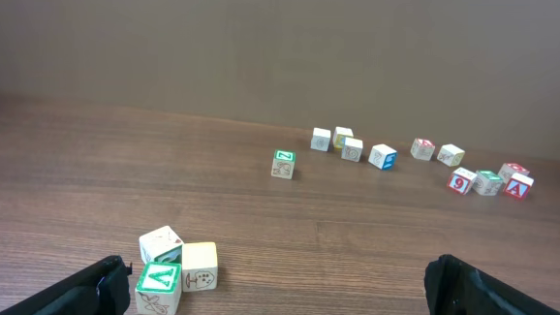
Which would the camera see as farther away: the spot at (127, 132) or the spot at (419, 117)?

The spot at (419, 117).

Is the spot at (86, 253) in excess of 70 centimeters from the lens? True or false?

False.

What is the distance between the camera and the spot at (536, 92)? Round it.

60 centimeters.

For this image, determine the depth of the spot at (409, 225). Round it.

41 centimeters.

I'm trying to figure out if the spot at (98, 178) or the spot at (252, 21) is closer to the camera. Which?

The spot at (98, 178).

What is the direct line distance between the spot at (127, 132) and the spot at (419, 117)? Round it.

54 centimeters.

